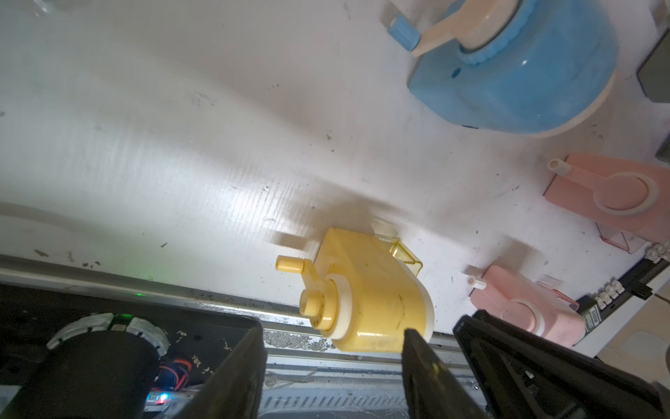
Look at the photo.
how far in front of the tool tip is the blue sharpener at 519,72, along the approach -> 0.053 m
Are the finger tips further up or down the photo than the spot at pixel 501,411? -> up
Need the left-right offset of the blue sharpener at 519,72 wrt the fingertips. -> right: 0.081 m
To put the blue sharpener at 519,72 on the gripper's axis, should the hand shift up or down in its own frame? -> up
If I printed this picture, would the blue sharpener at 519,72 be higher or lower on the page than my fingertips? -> higher
